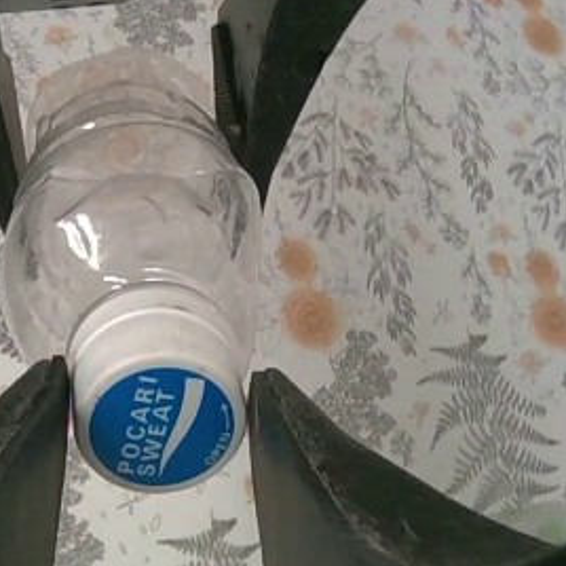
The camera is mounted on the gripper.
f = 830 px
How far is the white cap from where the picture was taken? 132 millimeters
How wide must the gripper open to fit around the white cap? 28 millimeters
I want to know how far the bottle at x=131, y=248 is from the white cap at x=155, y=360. 33 millimeters
